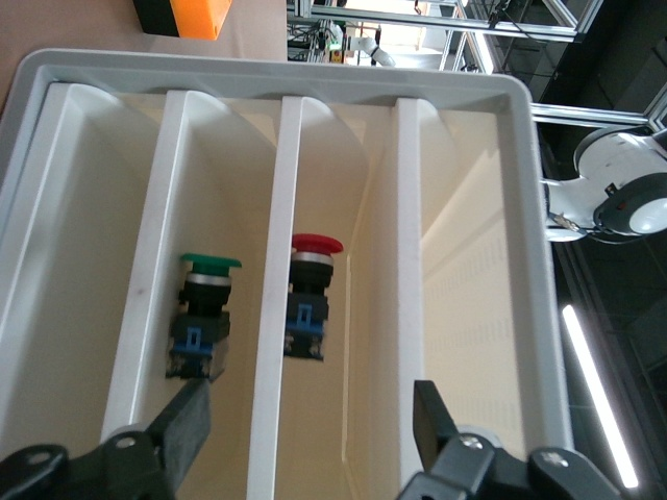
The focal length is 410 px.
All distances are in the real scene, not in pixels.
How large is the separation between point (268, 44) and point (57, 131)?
80.1 centimetres

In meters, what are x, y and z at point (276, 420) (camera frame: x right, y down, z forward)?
(-0.028, 0.076, 0.185)

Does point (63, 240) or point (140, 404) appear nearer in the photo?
point (140, 404)

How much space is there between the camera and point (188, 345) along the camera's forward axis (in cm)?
24.6

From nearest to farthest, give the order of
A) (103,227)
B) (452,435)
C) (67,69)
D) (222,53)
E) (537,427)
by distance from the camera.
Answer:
(452,435) → (537,427) → (67,69) → (103,227) → (222,53)

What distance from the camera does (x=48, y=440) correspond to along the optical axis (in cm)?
22.6

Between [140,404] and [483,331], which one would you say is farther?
[483,331]

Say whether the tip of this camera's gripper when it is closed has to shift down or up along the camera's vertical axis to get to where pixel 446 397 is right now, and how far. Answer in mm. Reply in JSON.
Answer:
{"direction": "down", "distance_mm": 43}

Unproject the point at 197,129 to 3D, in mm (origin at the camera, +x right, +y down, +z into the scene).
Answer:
(-87, -78, 251)

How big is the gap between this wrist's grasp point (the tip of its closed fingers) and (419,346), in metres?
0.059

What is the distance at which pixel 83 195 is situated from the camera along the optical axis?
249 mm

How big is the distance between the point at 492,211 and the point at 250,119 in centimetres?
16.4

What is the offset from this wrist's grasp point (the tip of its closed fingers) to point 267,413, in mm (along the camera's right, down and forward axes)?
(-21, 10, 20)

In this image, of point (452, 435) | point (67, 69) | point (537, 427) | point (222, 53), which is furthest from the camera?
point (222, 53)

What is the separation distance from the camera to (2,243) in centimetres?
20.1

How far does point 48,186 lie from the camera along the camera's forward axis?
0.718 ft

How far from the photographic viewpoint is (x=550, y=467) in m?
0.097

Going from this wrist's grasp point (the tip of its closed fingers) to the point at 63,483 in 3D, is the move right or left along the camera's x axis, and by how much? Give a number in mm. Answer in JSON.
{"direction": "left", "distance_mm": 58}

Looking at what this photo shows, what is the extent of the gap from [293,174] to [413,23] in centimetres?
183.5

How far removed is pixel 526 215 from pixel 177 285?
0.682ft

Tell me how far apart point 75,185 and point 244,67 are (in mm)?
124

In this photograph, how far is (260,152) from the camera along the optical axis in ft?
0.963

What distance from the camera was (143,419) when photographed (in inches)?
7.89

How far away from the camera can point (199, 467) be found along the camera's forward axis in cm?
30.7

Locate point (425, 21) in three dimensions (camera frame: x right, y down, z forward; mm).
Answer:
(384, -1006, 1729)

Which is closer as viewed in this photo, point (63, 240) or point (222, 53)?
point (63, 240)

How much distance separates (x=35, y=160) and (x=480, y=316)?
0.272 meters
